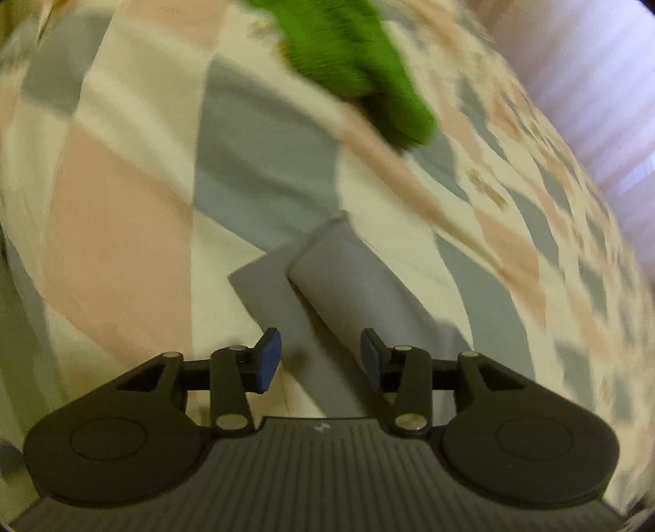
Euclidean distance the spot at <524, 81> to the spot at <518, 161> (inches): 52.0
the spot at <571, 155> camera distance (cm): 78.0
